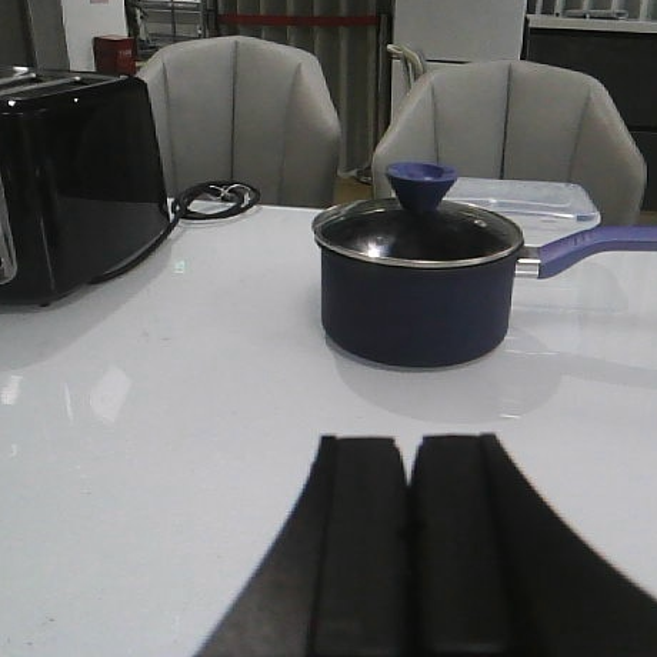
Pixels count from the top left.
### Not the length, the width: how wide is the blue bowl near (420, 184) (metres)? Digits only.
0.05

